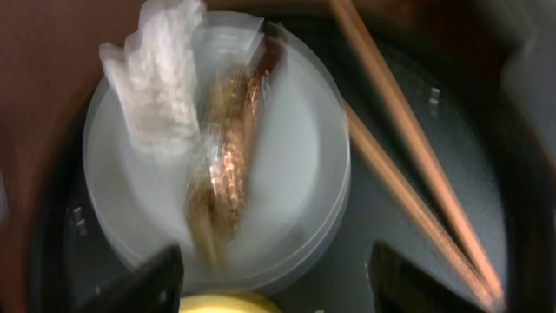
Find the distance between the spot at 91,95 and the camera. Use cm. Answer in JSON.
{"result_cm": 22.5}

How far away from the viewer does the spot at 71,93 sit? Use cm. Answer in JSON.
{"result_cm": 23.2}

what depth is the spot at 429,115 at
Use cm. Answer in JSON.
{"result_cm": 20.7}

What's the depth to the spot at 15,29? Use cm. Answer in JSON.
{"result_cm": 24.0}

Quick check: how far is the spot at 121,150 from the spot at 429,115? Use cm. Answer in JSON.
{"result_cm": 23.3}

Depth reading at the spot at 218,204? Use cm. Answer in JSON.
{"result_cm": 19.7}

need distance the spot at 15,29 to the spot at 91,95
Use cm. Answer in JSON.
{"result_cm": 9.6}

